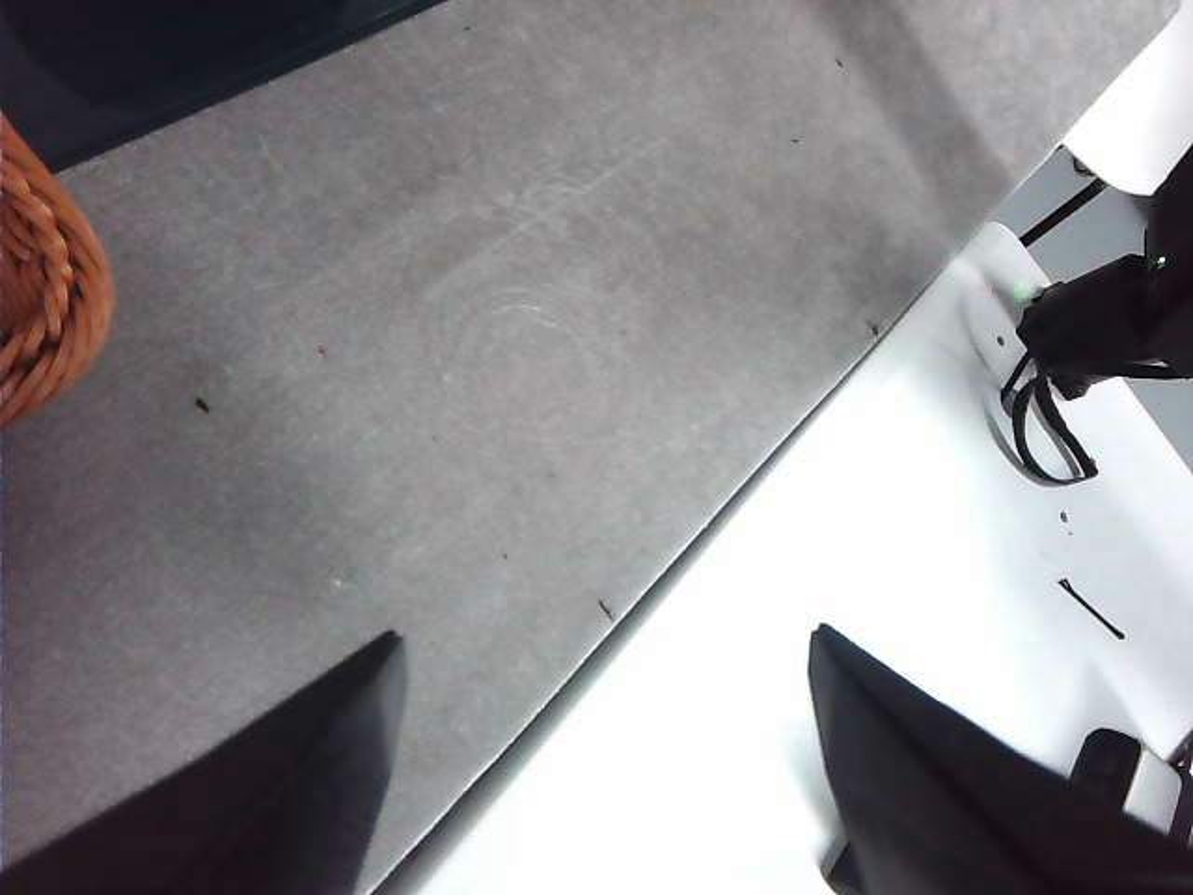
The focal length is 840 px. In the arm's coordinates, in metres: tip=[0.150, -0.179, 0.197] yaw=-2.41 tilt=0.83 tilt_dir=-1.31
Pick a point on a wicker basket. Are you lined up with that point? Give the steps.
Wicker basket: at (56, 275)
Going straight down, the gripper lands at: (371, 715)
Gap right in the picture ≈ -0.098 m
Gap up in the picture ≈ 0.097 m
Picture right, in the arm's axes = (cos(yaw), sin(yaw)) = (cos(-2.41), sin(-2.41)) = (-0.744, -0.668)
Picture up, in the arm's axes = (-sin(yaw), cos(yaw)) = (0.668, -0.744)
Move = gap right · picture right + gap up · picture up = -0.098 · (-0.744, -0.668) + 0.097 · (0.668, -0.744) = (0.138, -0.007) m
New position = tip + move = (0.150, -0.179) + (0.138, -0.007) = (0.288, -0.186) m
Distance to move = √(0.138² + (-0.007)²) = 0.138 m
Lined up (within 0.02 m)? 0.138 ≥ 0.02, so no
